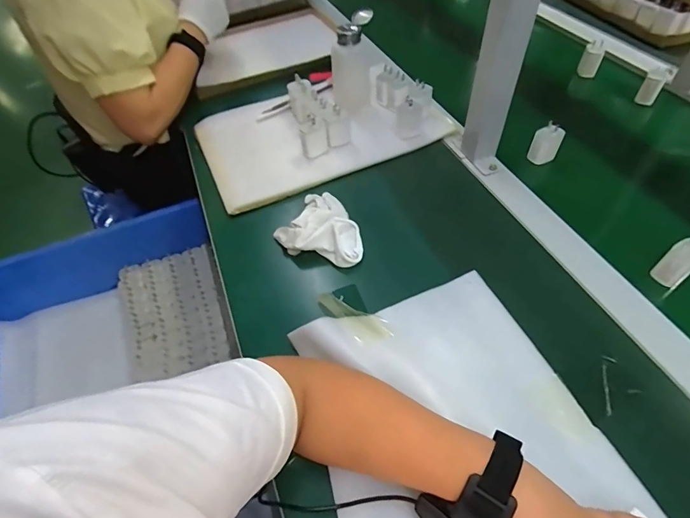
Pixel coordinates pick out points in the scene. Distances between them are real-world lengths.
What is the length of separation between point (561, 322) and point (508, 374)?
0.306m

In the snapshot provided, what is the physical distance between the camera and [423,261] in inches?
25.81

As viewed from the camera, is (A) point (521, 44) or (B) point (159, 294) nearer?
(A) point (521, 44)

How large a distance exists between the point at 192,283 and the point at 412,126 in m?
0.497

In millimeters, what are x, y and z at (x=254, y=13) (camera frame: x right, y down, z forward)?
(-210, -572, 916)

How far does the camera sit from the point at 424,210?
64.0 cm

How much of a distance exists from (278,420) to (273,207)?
36.3 cm

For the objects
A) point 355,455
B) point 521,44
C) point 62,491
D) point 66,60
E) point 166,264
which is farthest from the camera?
point 166,264

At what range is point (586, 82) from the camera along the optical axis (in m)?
0.791

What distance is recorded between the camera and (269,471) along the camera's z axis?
29.2cm

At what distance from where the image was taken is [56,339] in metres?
0.794

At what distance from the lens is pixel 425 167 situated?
2.102 ft

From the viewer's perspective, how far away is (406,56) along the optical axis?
1.509 metres

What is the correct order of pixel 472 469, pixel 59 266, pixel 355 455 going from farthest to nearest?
1. pixel 59 266
2. pixel 355 455
3. pixel 472 469

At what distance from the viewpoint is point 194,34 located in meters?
0.737

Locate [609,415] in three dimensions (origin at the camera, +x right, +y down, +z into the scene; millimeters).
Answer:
(255, 151, 378)

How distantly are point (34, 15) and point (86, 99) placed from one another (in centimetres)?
13.8

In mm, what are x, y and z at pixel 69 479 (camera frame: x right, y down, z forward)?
(-109, 87, 155)

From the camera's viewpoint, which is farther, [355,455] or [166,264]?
[166,264]

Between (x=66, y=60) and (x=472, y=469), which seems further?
(x=66, y=60)

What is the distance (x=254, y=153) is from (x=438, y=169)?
312 millimetres

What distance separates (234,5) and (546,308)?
1039mm

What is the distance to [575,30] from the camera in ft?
2.924
